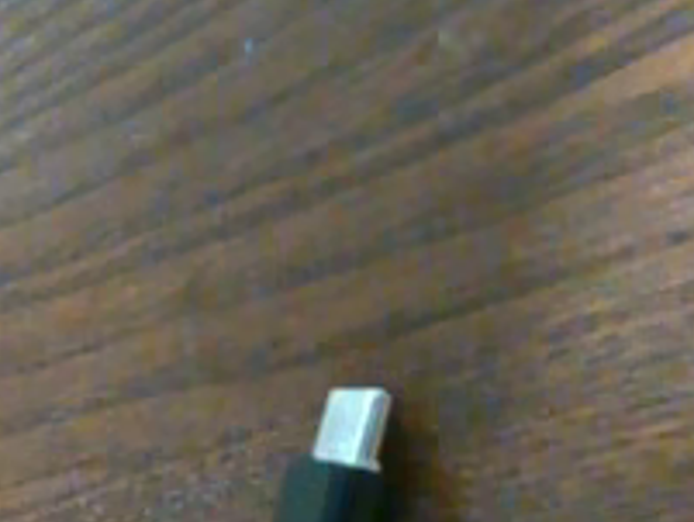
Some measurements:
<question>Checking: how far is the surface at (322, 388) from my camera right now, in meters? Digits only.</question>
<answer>0.106</answer>
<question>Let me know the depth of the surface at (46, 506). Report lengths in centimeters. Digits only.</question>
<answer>12.6</answer>
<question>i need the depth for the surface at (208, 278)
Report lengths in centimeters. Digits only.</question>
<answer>11.5</answer>
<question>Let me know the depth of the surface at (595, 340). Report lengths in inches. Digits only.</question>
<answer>3.7</answer>
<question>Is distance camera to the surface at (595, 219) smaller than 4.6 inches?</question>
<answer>Yes</answer>
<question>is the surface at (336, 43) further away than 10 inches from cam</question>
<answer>No</answer>
